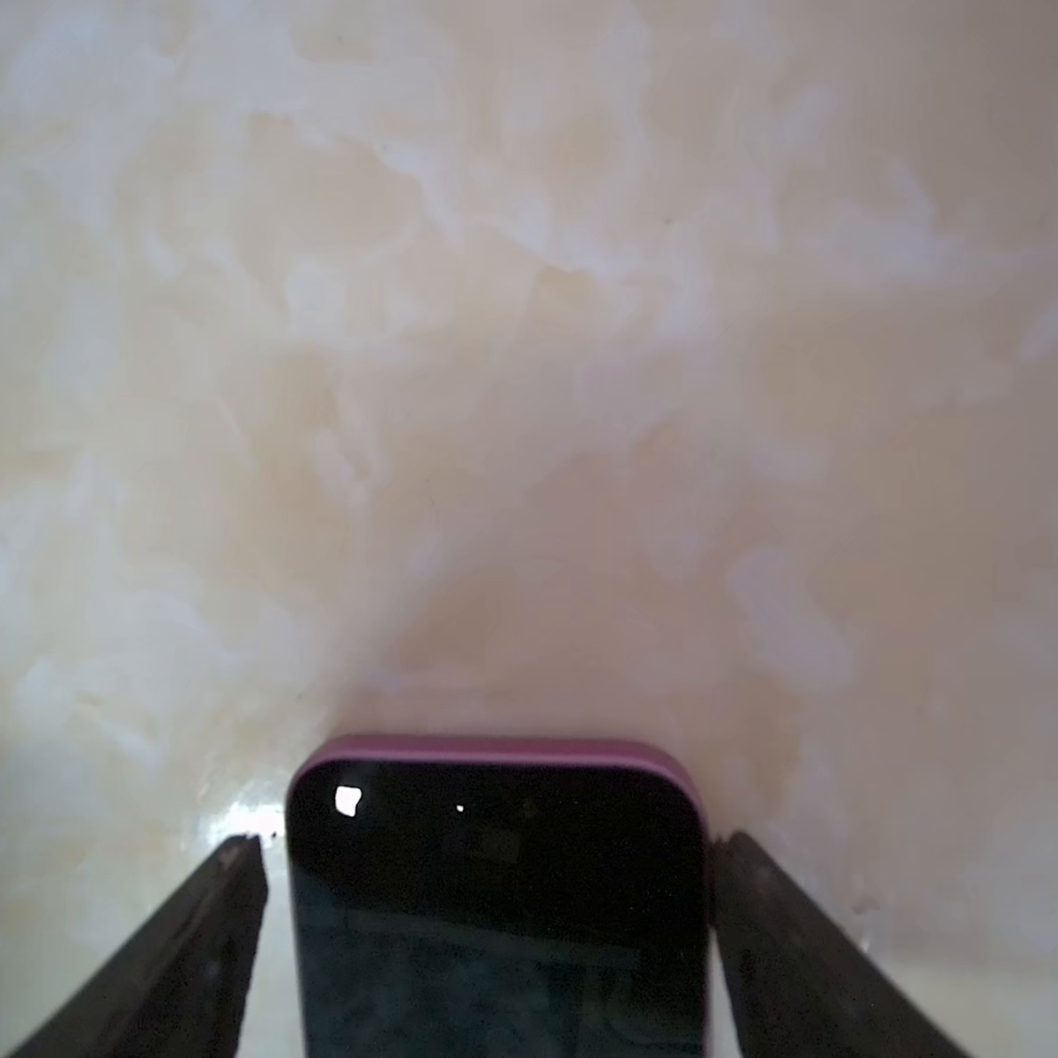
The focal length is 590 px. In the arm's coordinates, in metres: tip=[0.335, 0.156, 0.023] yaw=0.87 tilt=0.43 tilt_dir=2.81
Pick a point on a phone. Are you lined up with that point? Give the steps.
Phone: pixel (495, 906)
Where the gripper would land: (476, 856)
Gap right in the picture ~ 0.003 m
Gap up in the picture ~ -0.008 m
Picture right, in the arm's axes = (cos(yaw), sin(yaw)) = (cos(0.87), sin(0.87)) = (0.645, 0.764)
Picture up, in the arm's axes = (-sin(yaw), cos(yaw)) = (-0.764, 0.645)
Move = gap right * picture right + gap up * picture up = 0.003 * (0.645, 0.764) + (-0.008) * (-0.764, 0.645) = (0.008, -0.003) m
New position = tip + move = (0.335, 0.156) + (0.008, -0.003) = (0.343, 0.153) m
Length of the move = sqrt(0.008**2 + (-0.003)**2) = 0.009 m
Lined up (within 0.02 m)? 0.009 < 0.02, so yes
